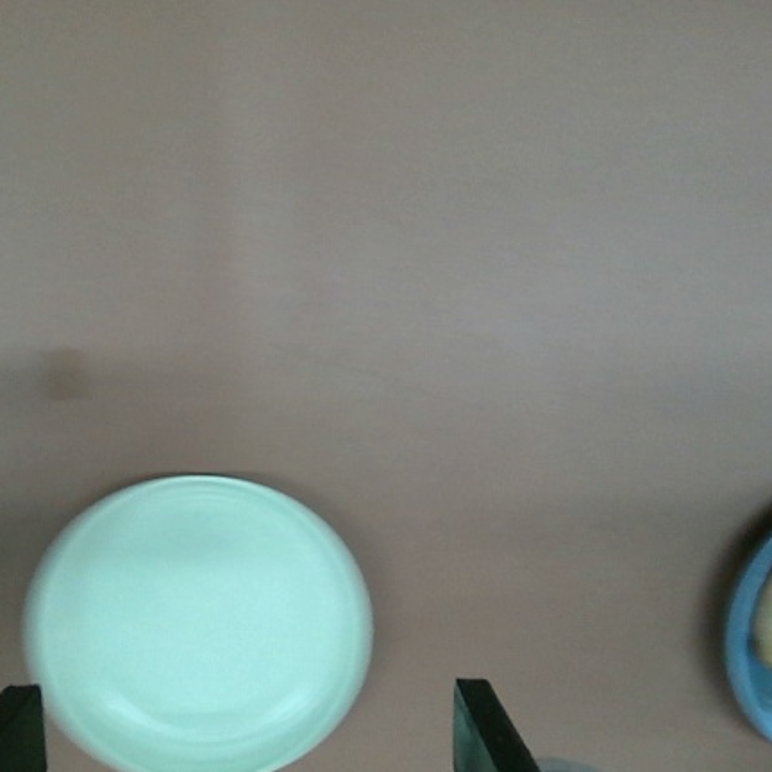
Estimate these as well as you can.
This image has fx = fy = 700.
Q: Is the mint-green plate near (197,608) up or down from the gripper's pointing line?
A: down
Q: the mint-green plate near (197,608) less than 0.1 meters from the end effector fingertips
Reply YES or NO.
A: NO
